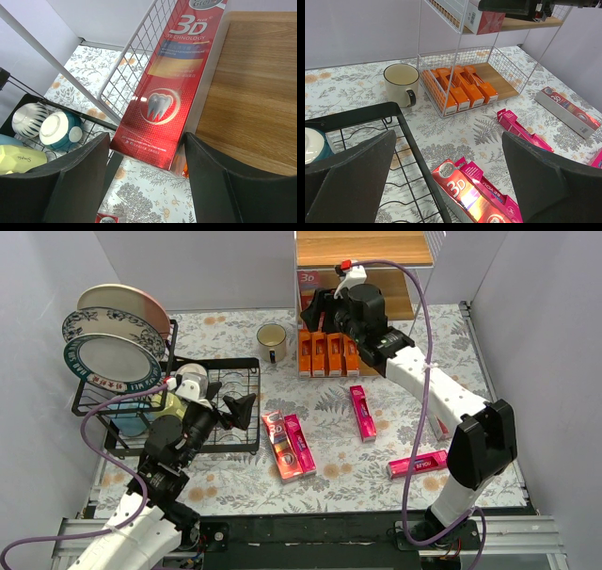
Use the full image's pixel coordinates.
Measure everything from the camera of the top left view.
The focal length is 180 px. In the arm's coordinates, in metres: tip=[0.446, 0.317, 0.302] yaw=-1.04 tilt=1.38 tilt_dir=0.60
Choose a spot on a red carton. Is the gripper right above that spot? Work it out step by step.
Red carton: at (171, 84)
Where the gripper would land: (146, 137)
Error right in the picture: about 0.024 m
Error up in the picture: about 0.044 m
Picture right, in the arm's axes = (cos(yaw), sin(yaw)) = (cos(-1.04), sin(-1.04)) = (0.506, -0.862)
Picture up, in the arm's axes = (-sin(yaw), cos(yaw)) = (0.862, 0.506)
Move = error right * picture right + error up * picture up = 0.024 * (0.506, -0.862) + 0.044 * (0.862, 0.506) = (0.050, 0.002) m
Goal = tip + move = (0.446, 0.317) + (0.050, 0.002) = (0.496, 0.319) m
Distance to move = sqrt(0.050^2 + 0.002^2) = 0.050 m
Lined up (within 0.02 m)? 0.050 >= 0.02, so no
